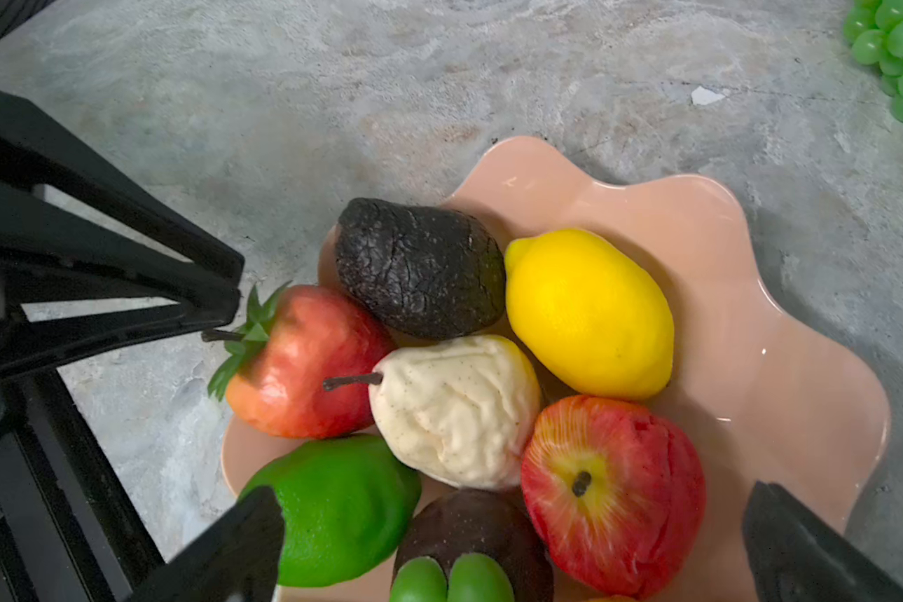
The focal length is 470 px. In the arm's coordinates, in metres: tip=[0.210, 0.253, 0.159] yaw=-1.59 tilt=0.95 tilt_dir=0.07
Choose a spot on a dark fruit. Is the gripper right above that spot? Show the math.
Dark fruit: pixel (476, 540)
Spot straight below the gripper: (536, 506)
Error right in the image: about -0.021 m
Error up in the image: about -0.010 m
Image right, in the arm's axes = (cos(yaw), sin(yaw)) = (cos(-1.59), sin(-1.59)) = (-0.019, -1.000)
Image up, in the arm's axes = (-sin(yaw), cos(yaw)) = (1.000, -0.019)
Move = error right * image right + error up * image up = -0.021 * (-0.019, -1.000) + (-0.010) * (1.000, -0.019) = (-0.010, 0.021) m
Goal = tip + move = (0.210, 0.253) + (-0.010, 0.021) = (0.200, 0.274) m
Length of the move = sqrt((-0.010)^2 + 0.021^2) = 0.023 m
Lined up (within 0.02 m)? 0.023 >= 0.02, so no
